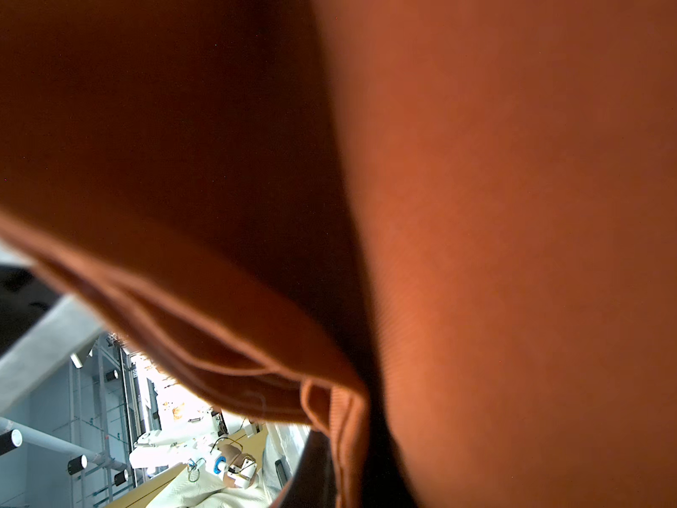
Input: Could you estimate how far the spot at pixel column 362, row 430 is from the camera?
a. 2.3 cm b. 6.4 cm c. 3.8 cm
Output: b. 6.4 cm
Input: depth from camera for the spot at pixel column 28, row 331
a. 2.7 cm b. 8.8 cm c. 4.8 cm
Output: b. 8.8 cm
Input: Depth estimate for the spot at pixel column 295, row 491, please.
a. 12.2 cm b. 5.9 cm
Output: b. 5.9 cm
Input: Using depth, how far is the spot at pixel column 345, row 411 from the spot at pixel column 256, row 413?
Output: 2.4 cm.
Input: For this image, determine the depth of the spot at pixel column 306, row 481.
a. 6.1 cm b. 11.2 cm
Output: a. 6.1 cm
